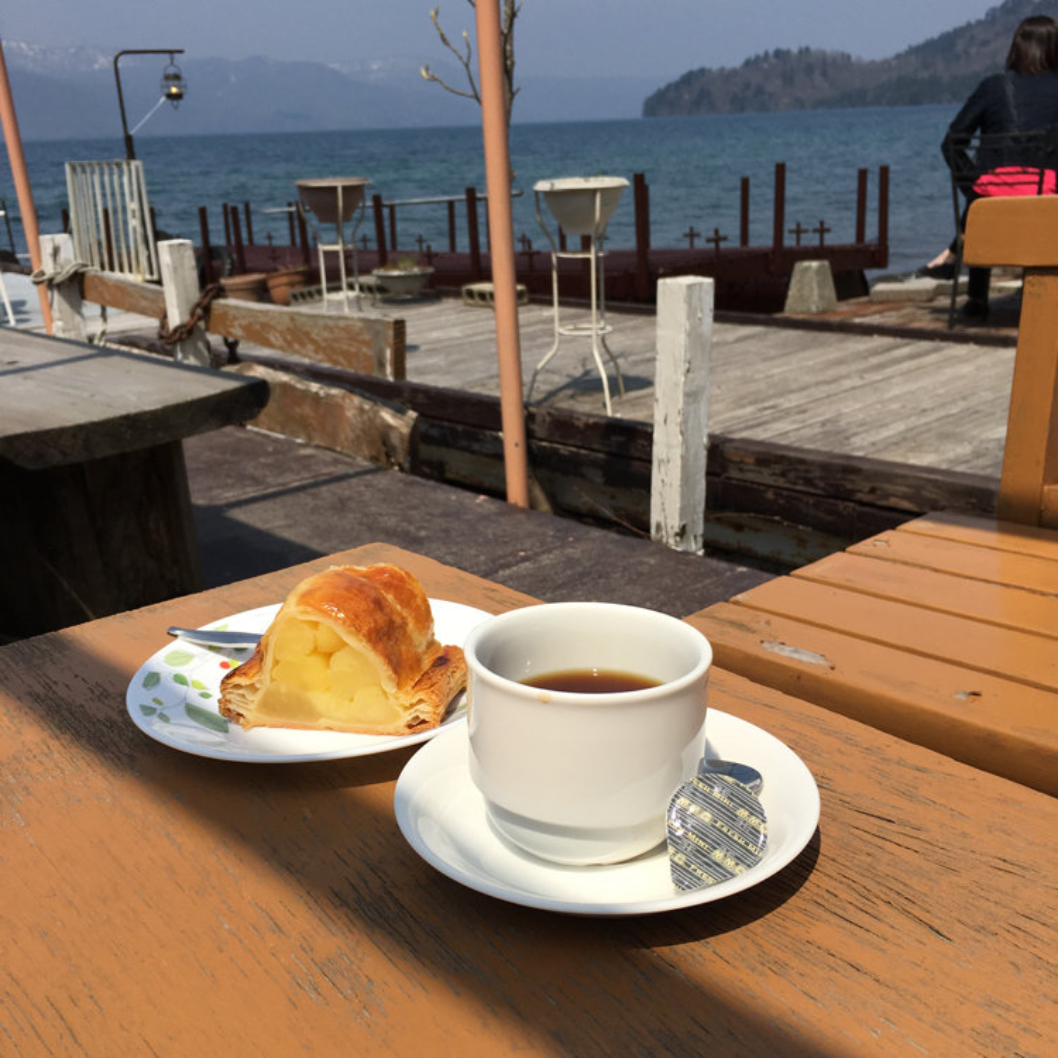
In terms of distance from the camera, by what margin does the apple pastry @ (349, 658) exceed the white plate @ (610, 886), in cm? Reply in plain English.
I'd say 10.1 cm.
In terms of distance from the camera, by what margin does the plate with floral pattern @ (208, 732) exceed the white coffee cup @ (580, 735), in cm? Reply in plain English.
I'd say 11.0 cm.
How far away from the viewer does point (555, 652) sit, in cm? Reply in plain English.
Approximately 58.0 cm.
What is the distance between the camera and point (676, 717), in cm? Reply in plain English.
It's about 52.9 cm away.
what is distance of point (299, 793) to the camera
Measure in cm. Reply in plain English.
I'd estimate 60.5 cm.
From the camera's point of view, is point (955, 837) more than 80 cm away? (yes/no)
No.
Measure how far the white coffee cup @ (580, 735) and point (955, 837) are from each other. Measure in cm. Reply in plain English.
About 15.6 cm apart.
